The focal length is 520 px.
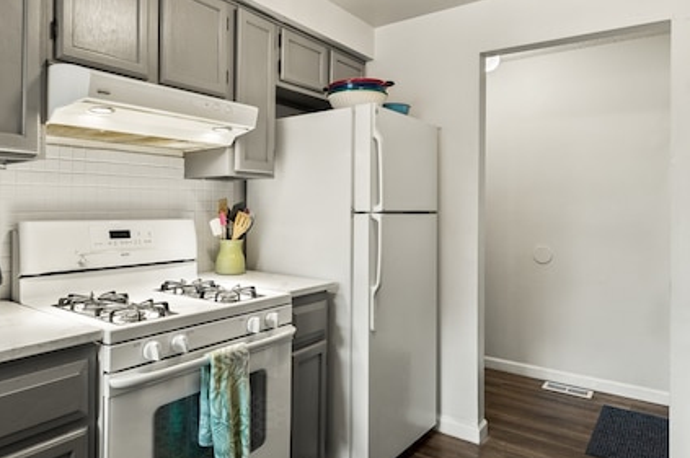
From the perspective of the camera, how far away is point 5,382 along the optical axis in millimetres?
1198

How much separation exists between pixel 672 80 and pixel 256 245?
205cm

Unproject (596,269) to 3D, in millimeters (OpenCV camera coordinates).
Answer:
(1718, 273, 3759)

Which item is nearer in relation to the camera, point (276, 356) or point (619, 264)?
point (276, 356)

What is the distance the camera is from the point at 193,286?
2048 mm

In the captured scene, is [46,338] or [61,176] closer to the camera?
[46,338]

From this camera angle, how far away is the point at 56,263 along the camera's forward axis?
1839mm

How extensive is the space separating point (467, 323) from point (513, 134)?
1.76 metres

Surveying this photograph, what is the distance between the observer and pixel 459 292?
9.65 ft

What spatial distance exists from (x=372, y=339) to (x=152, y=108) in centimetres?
138

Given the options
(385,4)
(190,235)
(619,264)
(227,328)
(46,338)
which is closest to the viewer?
(46,338)

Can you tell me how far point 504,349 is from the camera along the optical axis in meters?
4.12

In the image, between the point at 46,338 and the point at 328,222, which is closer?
the point at 46,338

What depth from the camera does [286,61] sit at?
258 cm

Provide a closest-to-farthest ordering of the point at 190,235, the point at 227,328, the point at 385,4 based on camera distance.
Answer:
1. the point at 227,328
2. the point at 190,235
3. the point at 385,4

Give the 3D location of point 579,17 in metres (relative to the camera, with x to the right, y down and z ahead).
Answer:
(1.14, -1.04, 2.59)

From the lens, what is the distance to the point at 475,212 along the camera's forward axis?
2.88 m

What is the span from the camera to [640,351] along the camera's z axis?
3.62m

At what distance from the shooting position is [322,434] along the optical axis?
2.35 meters

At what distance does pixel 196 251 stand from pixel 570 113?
2837 millimetres

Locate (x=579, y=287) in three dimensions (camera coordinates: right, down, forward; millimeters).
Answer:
(1632, 404, 3818)

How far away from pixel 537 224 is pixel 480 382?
4.94 feet

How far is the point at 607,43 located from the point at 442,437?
9.06ft
